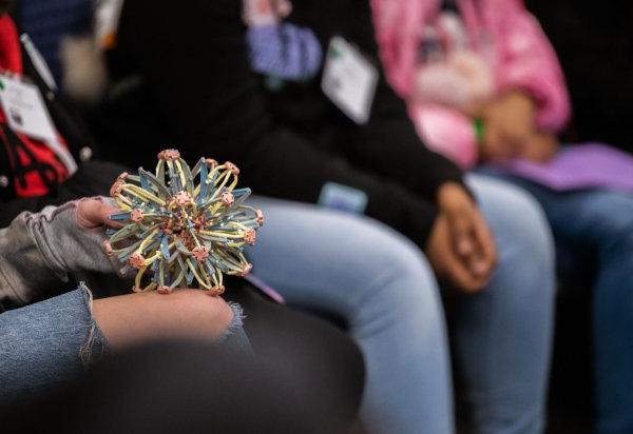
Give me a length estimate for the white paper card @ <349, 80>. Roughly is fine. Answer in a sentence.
Physically, the white paper card @ <349, 80> is about 0.1 meters in length.

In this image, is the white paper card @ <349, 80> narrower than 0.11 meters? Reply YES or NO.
YES.

